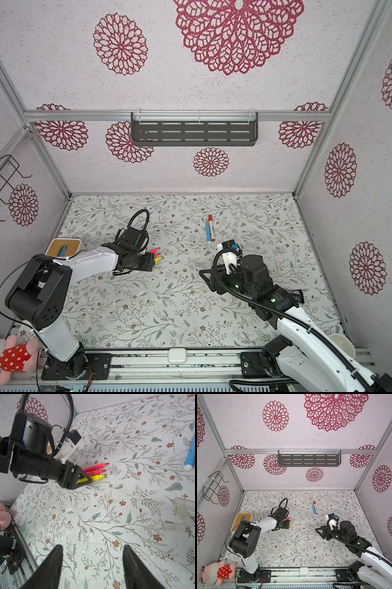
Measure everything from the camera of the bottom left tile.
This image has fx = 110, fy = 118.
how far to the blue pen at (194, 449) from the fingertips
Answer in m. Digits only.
0.316
